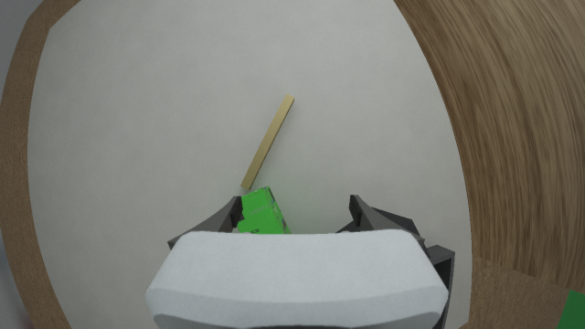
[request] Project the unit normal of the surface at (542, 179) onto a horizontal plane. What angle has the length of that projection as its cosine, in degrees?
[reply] About 0 deg
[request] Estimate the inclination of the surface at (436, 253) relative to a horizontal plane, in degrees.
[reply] About 89 deg
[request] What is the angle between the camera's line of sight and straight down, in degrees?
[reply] About 4 deg
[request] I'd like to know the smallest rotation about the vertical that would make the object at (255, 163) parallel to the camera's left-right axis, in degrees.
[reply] About 64 deg
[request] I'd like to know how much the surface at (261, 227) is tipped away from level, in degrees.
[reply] About 0 deg
